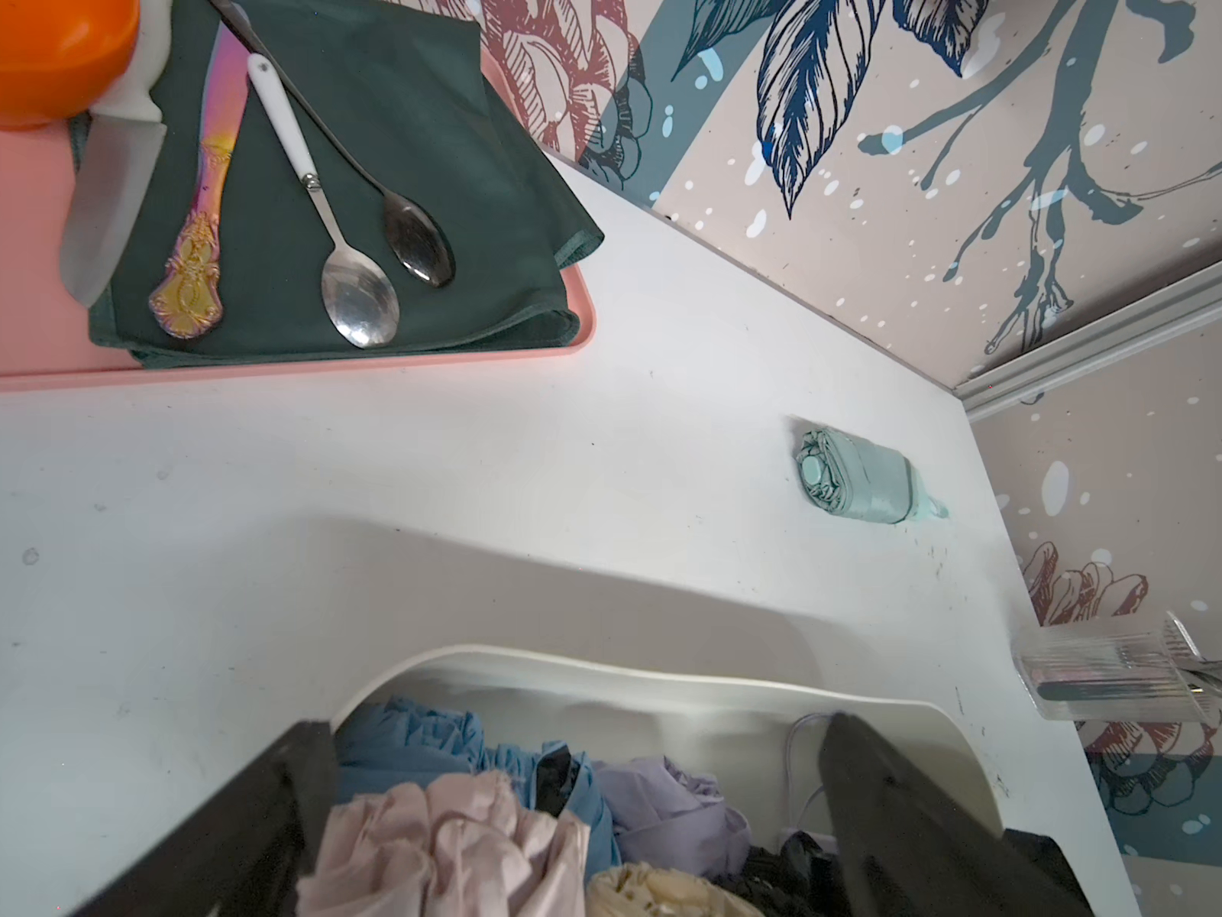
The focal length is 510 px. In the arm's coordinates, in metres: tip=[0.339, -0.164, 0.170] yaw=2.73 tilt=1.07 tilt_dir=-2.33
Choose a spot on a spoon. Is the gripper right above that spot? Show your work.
Spoon: pixel (359, 298)
Spot straight below the gripper: (418, 744)
Gap right in the image ≈ -0.050 m
Gap up in the image ≈ 0.194 m
Image right, in the arm's axes = (cos(yaw), sin(yaw)) = (cos(2.73), sin(2.73)) = (-0.916, 0.400)
Image up, in the arm's axes = (-sin(yaw), cos(yaw)) = (-0.400, -0.916)
Move = gap right · image right + gap up · image up = -0.050 · (-0.916, 0.400) + 0.194 · (-0.400, -0.916) = (-0.032, -0.198) m
Target = tip + move = (0.339, -0.164) + (-0.032, -0.198) = (0.307, -0.362) m
Length of the move = √((-0.032)² + (-0.198)²) = 0.201 m
Lined up (within 0.02 m)? 0.201 ≥ 0.02, so no
